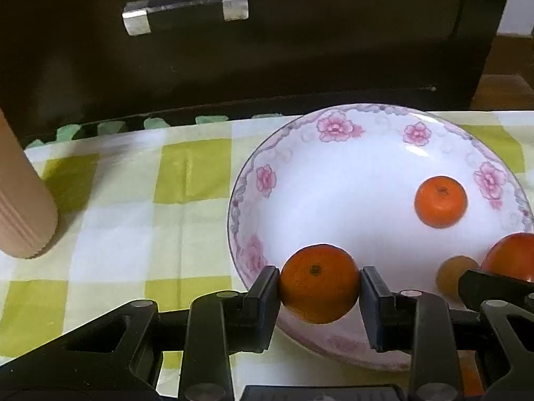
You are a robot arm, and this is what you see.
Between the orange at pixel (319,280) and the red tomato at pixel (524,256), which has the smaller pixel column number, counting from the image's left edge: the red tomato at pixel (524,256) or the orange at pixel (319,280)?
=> the orange
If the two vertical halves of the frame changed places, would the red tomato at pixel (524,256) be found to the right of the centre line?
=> no
